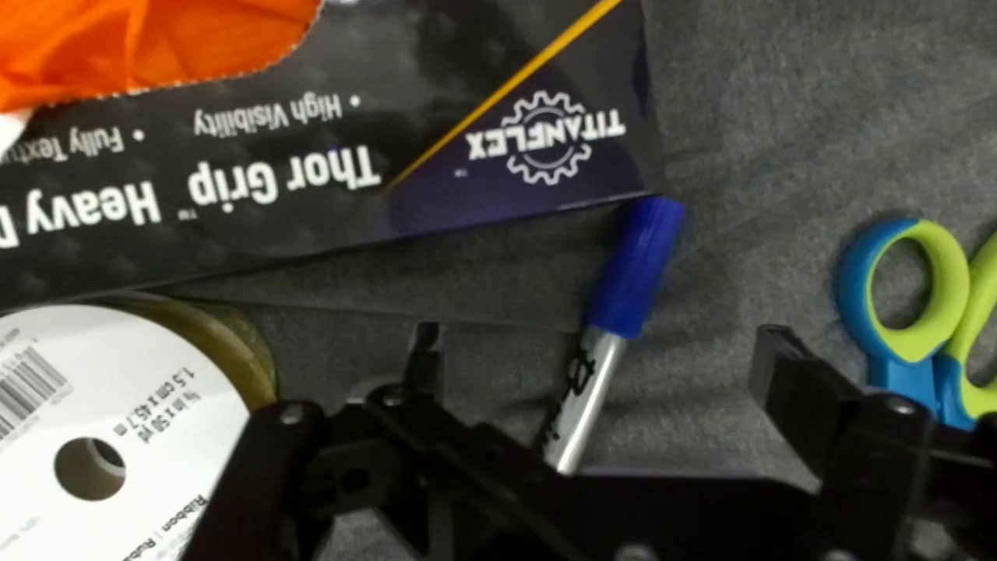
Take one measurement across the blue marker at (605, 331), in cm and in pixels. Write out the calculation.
Actual span ≈ 1.6 cm
Edge pixels: (583, 323), (628, 341)
Span in the image = sqrt((628 - 583)^2 + (341 - 323)^2) = 48 px
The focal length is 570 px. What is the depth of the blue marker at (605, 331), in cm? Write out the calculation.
Depth = focal length * actual span / span in the image = 570 * 1.6 / 48 = 19.0 cm
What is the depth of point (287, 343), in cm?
19.0
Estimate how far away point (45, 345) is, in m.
0.163
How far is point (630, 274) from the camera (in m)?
0.183
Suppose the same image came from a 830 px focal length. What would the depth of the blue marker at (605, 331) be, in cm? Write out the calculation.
Depth = focal length * actual span / span in the image = 830 * 1.6 / 48 = 27.7 cm
